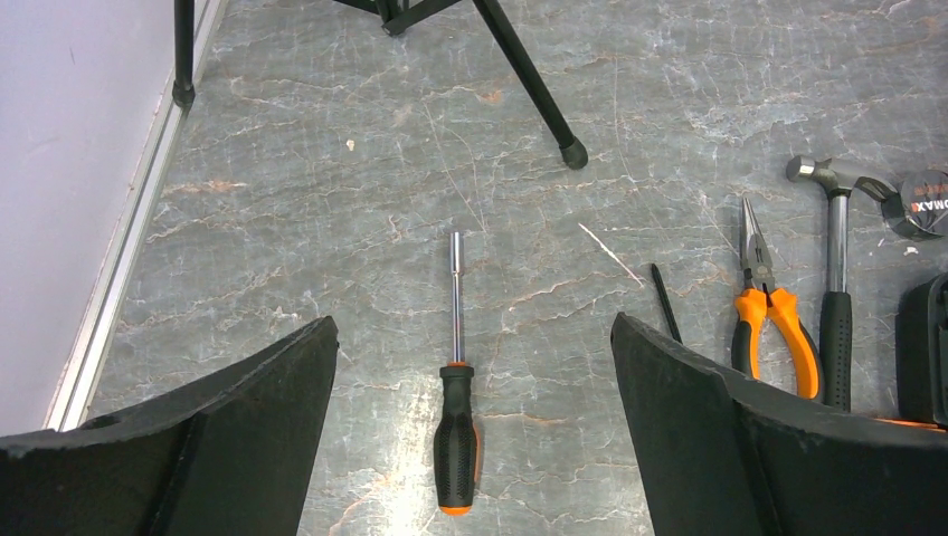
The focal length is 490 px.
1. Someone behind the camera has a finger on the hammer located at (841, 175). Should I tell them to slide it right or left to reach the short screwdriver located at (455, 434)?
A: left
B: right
A
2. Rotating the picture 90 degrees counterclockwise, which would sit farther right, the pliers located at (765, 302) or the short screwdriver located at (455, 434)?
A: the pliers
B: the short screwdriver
B
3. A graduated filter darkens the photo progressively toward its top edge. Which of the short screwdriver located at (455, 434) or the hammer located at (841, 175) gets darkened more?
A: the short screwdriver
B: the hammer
B
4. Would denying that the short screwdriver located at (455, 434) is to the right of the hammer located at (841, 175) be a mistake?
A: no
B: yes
A
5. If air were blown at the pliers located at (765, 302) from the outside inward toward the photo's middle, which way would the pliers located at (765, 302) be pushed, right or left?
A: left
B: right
A
